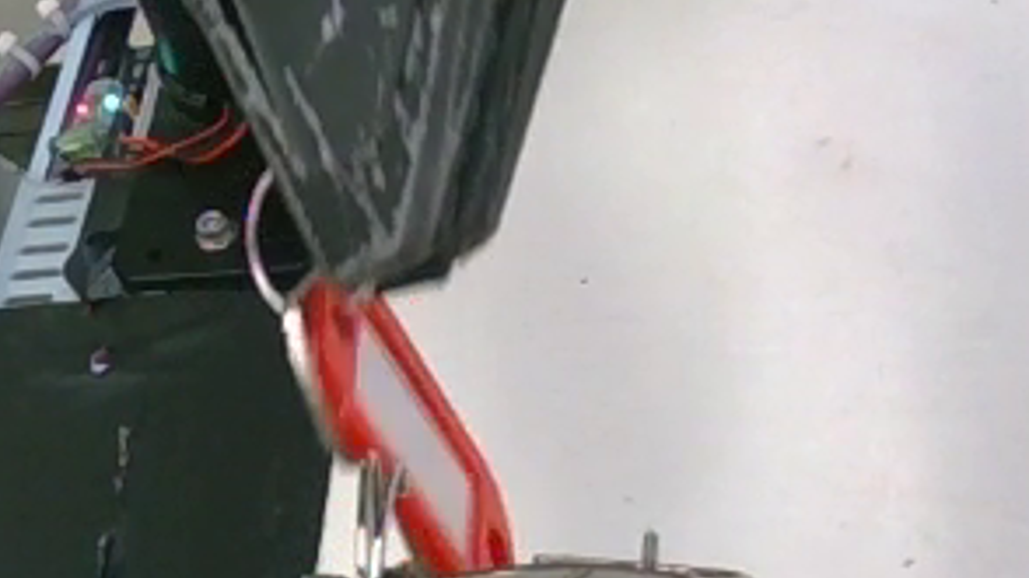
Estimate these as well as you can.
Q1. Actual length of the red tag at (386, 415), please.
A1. 3.5cm

